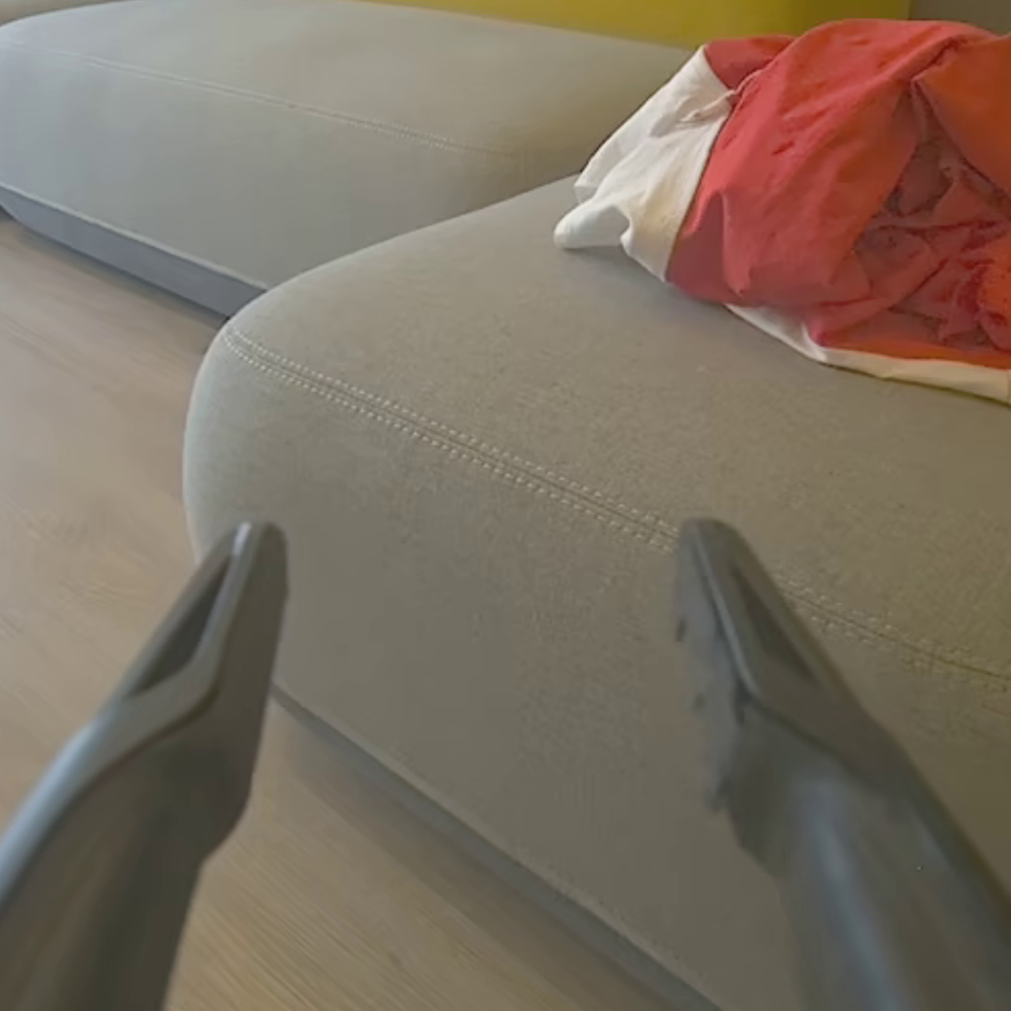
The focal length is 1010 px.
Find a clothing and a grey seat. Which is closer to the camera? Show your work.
Clothing: pixel (856, 177), depth ≈ 46.9 cm
Grey seat: pixel (228, 130), depth ≈ 116.9 cm
Comparison: 46.9 < 116.9
Closer to the camera: clothing
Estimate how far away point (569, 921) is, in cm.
58.4
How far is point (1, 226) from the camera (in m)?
1.727
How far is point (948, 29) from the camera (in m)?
0.455
